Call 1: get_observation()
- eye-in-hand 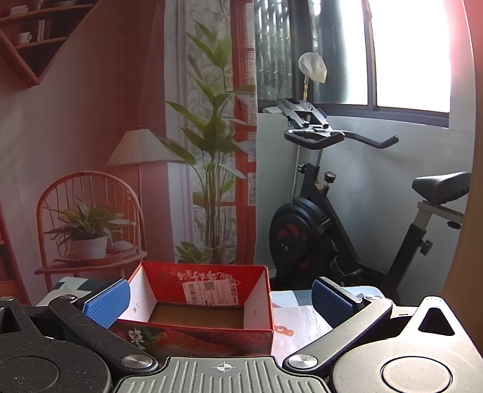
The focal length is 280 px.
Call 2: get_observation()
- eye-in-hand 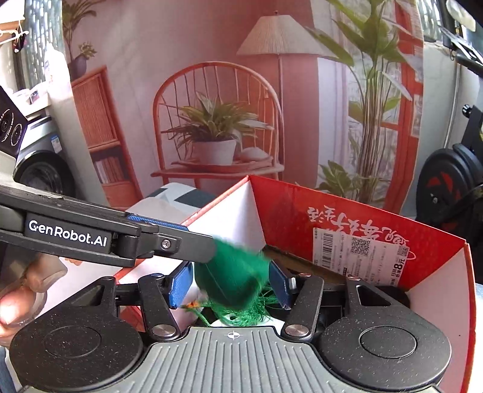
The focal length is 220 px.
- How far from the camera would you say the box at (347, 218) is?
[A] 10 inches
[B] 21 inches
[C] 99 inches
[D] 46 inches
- [A]
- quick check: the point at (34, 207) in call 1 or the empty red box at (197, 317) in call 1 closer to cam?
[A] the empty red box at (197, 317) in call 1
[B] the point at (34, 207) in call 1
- [A]
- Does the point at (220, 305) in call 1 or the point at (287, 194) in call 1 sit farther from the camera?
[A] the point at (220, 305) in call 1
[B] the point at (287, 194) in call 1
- [B]
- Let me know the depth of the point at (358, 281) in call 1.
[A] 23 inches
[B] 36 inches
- [B]
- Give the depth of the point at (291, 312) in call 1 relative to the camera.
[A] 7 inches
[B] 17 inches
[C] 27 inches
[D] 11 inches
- [C]
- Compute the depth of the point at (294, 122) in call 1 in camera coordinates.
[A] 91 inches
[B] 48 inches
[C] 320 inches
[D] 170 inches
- [B]
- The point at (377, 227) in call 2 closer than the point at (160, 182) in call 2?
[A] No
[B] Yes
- [B]
